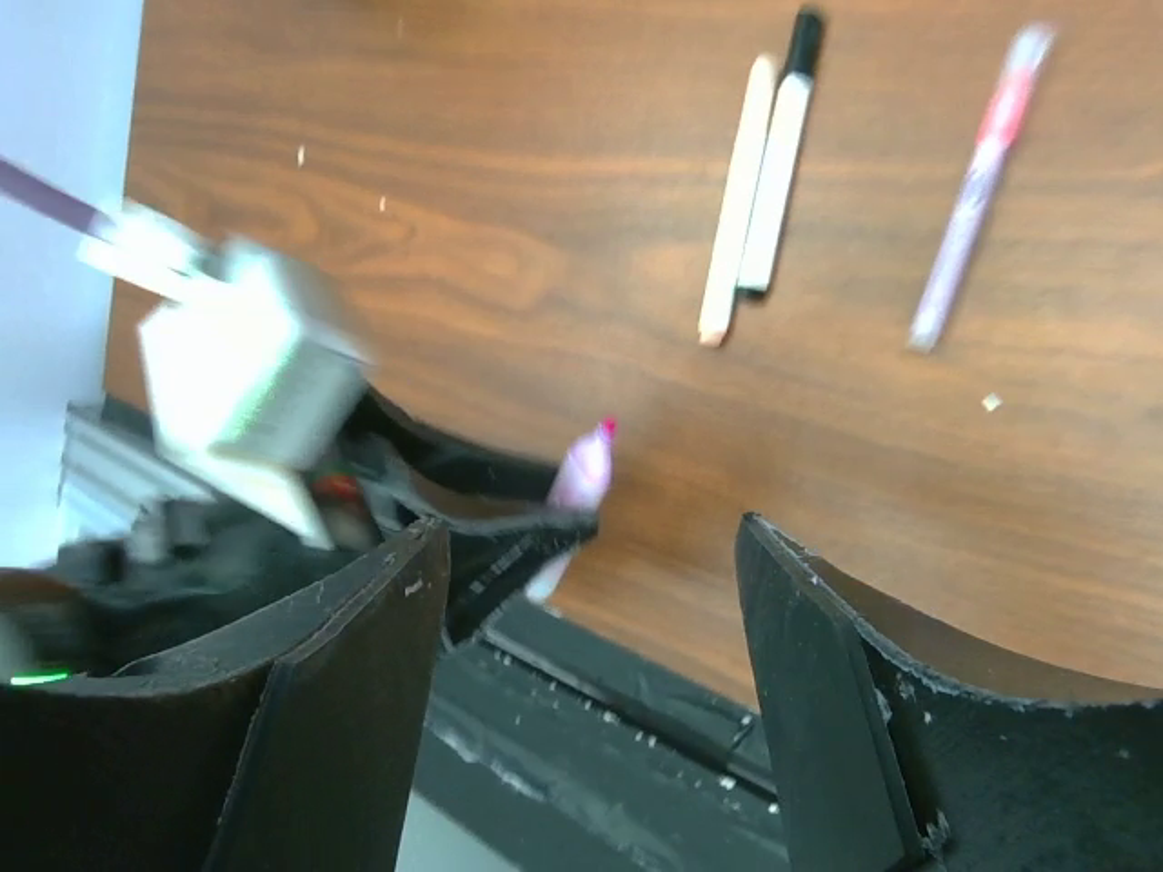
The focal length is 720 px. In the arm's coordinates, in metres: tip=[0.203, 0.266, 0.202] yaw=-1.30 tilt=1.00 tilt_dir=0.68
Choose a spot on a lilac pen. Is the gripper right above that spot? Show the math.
Lilac pen: pixel (1031, 44)
Where the gripper would land: (823, 491)
Offset right in the picture ≈ 0.078 m
Offset up in the picture ≈ 0.166 m
Picture right, in the arm's axes = (cos(yaw), sin(yaw)) = (cos(-1.30), sin(-1.30)) = (0.267, -0.964)
Picture up, in the arm's axes = (-sin(yaw), cos(yaw)) = (0.964, 0.267)
Move = offset right × picture right + offset up × picture up = 0.078 × (0.267, -0.964) + 0.166 × (0.964, 0.267) = (0.181, -0.031) m
Target = tip + move = (0.203, 0.266) + (0.181, -0.031) = (0.384, 0.235) m
Distance to move = √(0.181² + (-0.031)²) = 0.184 m
Lined up (within 0.02 m)? 0.184 ≥ 0.02, so no
